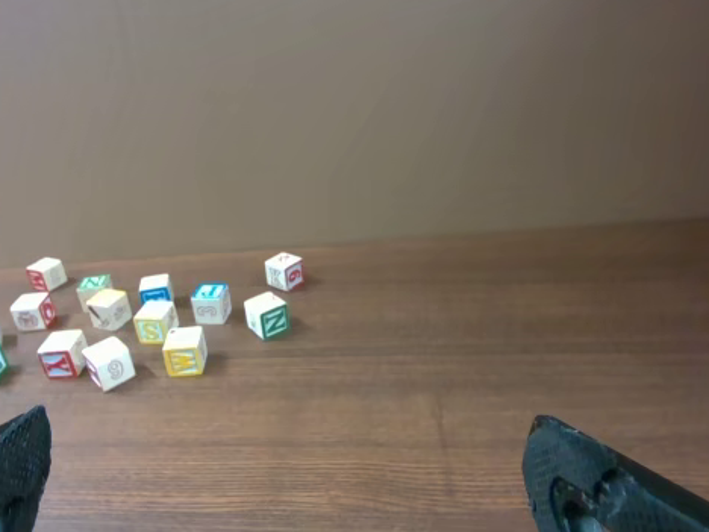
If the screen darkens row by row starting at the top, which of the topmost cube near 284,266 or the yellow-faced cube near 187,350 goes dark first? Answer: The topmost cube
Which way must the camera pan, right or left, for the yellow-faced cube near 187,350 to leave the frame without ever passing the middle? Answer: Right
